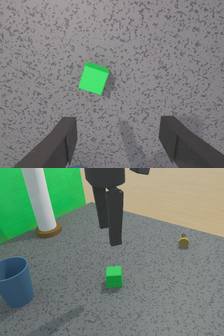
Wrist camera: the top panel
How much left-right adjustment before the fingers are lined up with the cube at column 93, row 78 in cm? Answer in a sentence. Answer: Measured left/right from the fingertips, the cube at column 93, row 78 sits 2.8cm to the left.
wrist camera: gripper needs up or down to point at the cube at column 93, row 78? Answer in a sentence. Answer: Seen from the hand camera, aiming at the cube at column 93, row 78 calls for a shift up.
